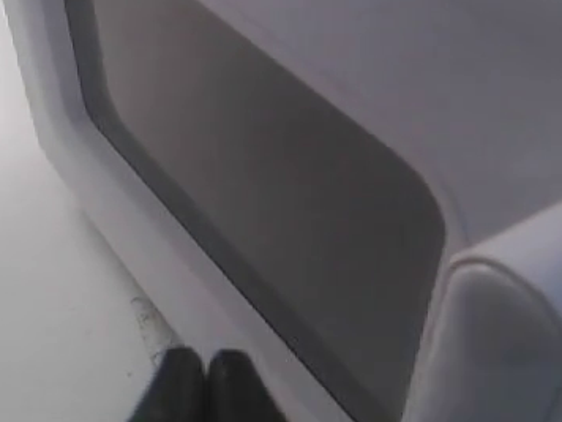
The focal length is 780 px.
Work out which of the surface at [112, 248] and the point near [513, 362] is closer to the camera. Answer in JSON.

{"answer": "point near [513, 362]"}

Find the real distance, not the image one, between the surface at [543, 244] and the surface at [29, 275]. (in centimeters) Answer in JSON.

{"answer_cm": 28}

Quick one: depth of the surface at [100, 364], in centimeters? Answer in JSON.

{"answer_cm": 30}

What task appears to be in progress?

The gripper appears to be positioned near a pale object with a dark grey panel, but the exact task is unclear.

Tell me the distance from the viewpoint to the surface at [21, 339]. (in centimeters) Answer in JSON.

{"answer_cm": 31}

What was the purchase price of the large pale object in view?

The price of the pale object cannot be determined from the photo.

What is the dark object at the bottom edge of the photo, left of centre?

The tips of the gripper

